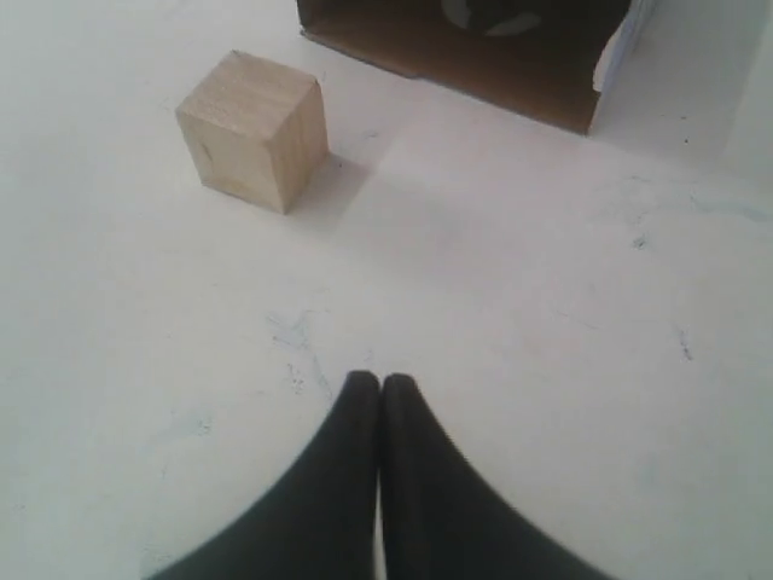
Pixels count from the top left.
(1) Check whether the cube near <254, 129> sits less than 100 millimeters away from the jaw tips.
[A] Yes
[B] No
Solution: [B]
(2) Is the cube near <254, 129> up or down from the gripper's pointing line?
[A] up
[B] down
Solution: [A]
